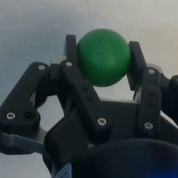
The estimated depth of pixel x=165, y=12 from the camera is 333 mm.
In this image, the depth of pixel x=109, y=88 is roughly 390 mm.
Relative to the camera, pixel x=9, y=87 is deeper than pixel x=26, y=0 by 66 mm.
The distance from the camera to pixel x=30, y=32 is 342 mm.
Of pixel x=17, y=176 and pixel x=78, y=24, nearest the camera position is pixel x=78, y=24.
